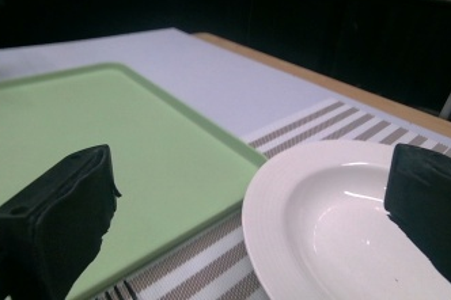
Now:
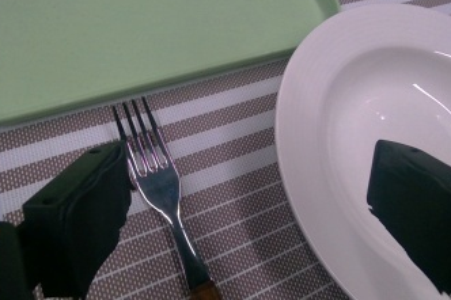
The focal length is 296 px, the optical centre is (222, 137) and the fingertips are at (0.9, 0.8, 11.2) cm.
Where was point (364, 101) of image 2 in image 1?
[317, 219]
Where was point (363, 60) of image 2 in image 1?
[301, 188]
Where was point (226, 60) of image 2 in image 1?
[192, 224]
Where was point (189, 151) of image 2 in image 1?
out of view
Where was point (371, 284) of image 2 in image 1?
out of view
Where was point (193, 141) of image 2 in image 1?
out of view
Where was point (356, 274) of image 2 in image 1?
out of view
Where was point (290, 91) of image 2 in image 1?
[252, 226]
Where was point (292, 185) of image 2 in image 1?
out of view
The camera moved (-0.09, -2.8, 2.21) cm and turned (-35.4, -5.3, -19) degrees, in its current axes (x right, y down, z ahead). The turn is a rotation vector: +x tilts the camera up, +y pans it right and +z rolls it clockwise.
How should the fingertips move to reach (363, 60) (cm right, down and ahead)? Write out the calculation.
Same point in image 1: (301, 188)
Lens distortion: small
Without the rotation = (301, 188) rotated by (35.4, 5.3, 19) degrees = (347, 30)
Shift in y = 30 - 60 = -30 px
Pixels from centre = 30 - 137 = -107 px
Depth = (focal length · move down - pixels from centre · move ahead) / shift = (296 · (-2.8) - (-107) · 2.21) / (-30) = (-828.8 - (-236.47)) / (-30) = -592.33 / (-30) = 19.7 cm
Right of the camera = (x - centre x) · depth / focal length = (363 - 222) · 19.7 / 296 = 9.4 cm
Down from the camera = (y - centre y) · depth / focal length = (60 - 137) · 19.7 / 296 = -5.1 cm
From the fingertips = (right, down, depth) - fingertips = (9.4, -5.1, 19.7) - (0.9, 0.8, 11.2) = (8.5, -5.9, 8.5) cm
Is that point where the fingertips would close? no
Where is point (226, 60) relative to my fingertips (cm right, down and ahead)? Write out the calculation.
Same point in image 1: (192, 224)
Lens distortion: small
Without the rotation = (192, 224) rotated by (35.4, 5.3, 19) degrees = (224, 28)
Shift in y = 28 - 60 = -32 px
Pixels from centre = 28 - 137 = -109 px
Depth = (focal length · move down - pixels from centre · move ahead) / shift = (296 · (-2.8) - (-109) · 2.21) / (-32) = (-828.8 - (-240.89)) / (-32) = -587.91 / (-32) = 18.4 cm
Right of the camera = (x - centre x) · depth / focal length = (226 - 222) · 18.4 / 296 = 0.2 cm
Down from the camera = (y - centre y) · depth / focal length = (60 - 137) · 18.4 / 296 = -4.8 cm
From the fingertips = (right, down, depth) - fingertips = (0.2, -4.8, 18.4) - (0.9, 0.8, 11.2) = (-0.7, -5.6, 7.2) cm
Is that point where the fingertips would close? no
